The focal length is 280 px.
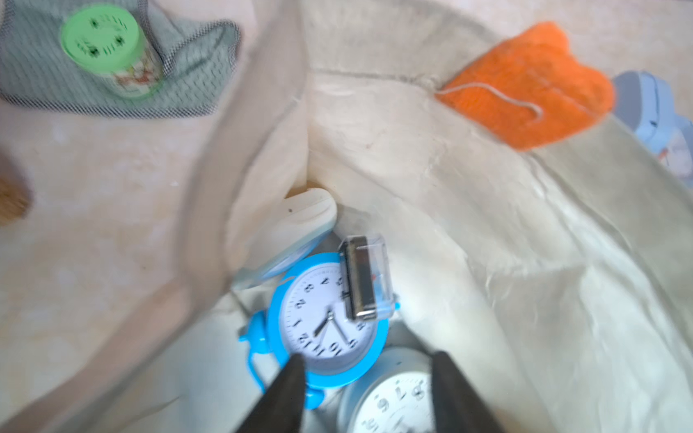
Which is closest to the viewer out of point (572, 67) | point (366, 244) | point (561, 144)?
point (572, 67)

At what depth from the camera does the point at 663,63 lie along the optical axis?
0.386 meters

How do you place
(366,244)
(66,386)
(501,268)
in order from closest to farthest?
(501,268), (366,244), (66,386)

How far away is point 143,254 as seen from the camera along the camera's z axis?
29.3 centimetres

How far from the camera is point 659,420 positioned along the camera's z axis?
0.105 metres

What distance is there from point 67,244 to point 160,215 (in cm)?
8.6

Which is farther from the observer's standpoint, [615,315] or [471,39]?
[615,315]

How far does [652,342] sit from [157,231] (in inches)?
14.72

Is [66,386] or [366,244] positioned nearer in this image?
[366,244]

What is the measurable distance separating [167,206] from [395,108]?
28.5 cm

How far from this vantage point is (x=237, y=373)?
10.69 inches

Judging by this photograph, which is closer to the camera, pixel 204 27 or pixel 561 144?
pixel 561 144

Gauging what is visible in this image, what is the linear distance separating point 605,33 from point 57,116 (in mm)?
736

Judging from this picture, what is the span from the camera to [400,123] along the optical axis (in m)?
0.119

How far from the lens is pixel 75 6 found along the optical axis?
335 millimetres

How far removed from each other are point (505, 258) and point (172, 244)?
11.93 inches

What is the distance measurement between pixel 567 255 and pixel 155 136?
385mm

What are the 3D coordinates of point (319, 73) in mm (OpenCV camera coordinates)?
(-9, -46, 96)

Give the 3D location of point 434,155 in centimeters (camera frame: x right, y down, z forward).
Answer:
(4.3, -2.7, 12.9)

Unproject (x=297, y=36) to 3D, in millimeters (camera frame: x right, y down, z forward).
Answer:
(-14, -49, 80)

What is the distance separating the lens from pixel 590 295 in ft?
0.387

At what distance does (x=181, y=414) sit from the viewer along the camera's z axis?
26.3 centimetres

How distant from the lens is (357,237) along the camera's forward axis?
0.216 meters
